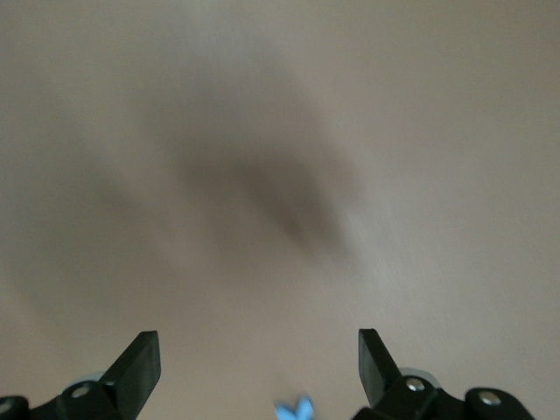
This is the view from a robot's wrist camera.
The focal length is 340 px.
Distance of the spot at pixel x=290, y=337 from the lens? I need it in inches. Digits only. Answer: 10.1
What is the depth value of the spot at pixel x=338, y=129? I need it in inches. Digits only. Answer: 9.7
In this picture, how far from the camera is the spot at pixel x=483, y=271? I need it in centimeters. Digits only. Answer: 24.3
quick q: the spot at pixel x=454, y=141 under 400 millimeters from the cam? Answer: yes
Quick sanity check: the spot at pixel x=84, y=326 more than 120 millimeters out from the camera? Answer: yes
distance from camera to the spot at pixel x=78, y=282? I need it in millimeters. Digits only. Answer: 271
